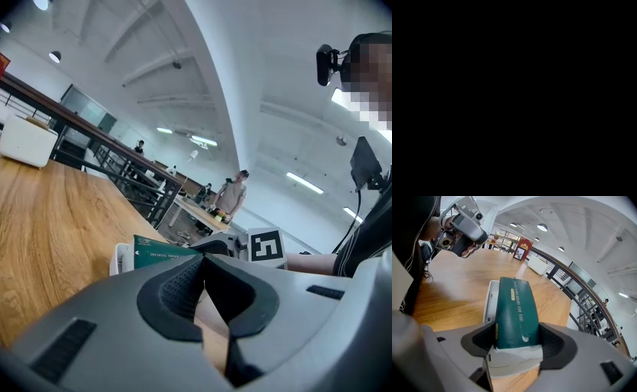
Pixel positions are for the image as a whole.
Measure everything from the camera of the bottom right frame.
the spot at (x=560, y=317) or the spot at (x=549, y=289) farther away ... the spot at (x=549, y=289)
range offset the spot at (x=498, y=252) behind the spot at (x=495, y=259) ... 23.0 cm
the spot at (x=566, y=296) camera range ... 56.9 cm
